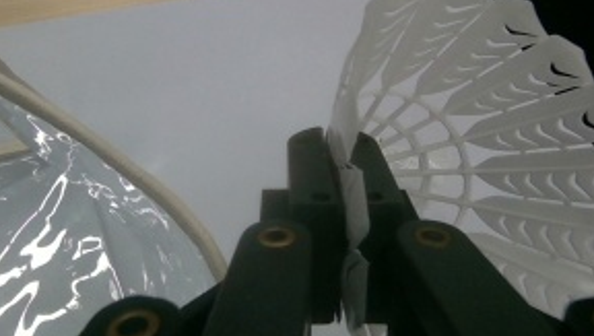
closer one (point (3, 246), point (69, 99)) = point (3, 246)
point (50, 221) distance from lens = 293 mm
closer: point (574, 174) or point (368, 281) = point (368, 281)
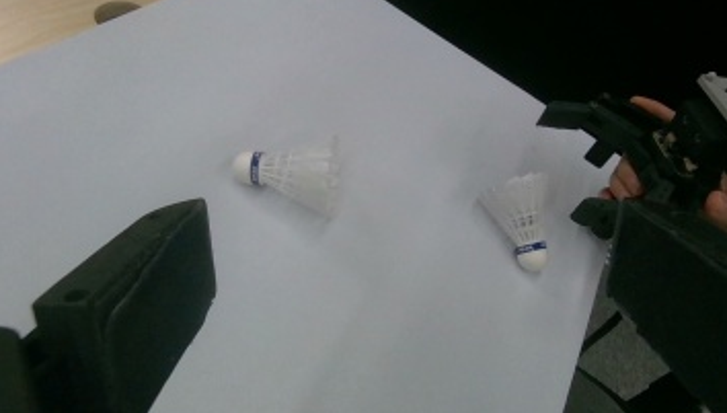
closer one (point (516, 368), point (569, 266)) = point (516, 368)
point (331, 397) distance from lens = 287 mm
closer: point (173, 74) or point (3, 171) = point (3, 171)
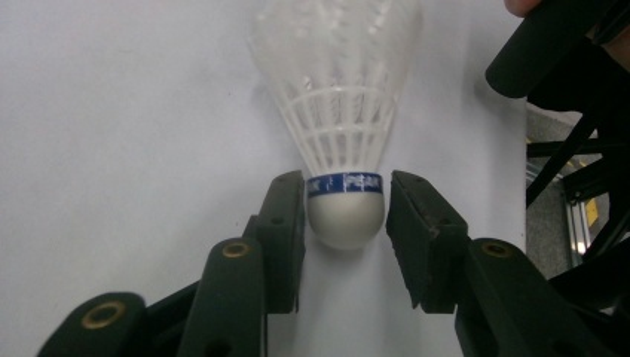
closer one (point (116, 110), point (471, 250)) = point (471, 250)
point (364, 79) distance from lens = 84 mm
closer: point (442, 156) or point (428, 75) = point (442, 156)
